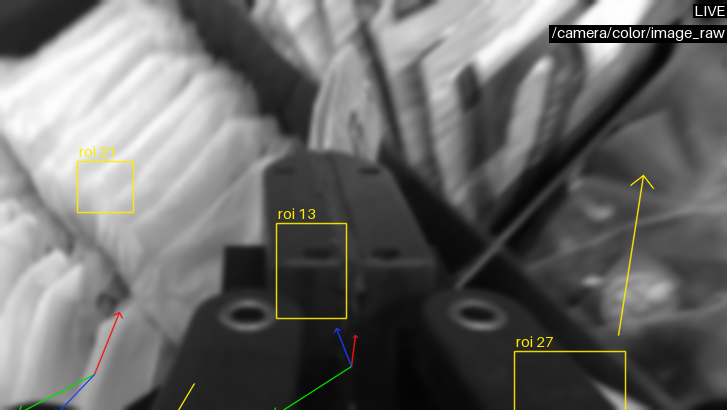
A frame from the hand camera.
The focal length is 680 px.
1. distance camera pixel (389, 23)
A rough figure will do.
16 centimeters
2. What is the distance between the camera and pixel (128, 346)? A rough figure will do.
15 centimeters
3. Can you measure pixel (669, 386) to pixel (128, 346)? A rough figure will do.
12 centimeters
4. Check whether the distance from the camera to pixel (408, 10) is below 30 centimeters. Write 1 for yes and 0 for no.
1
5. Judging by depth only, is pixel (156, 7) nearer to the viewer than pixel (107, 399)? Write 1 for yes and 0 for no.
0
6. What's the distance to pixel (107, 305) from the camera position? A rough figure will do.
16 centimeters
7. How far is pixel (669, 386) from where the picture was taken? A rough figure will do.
16 centimeters
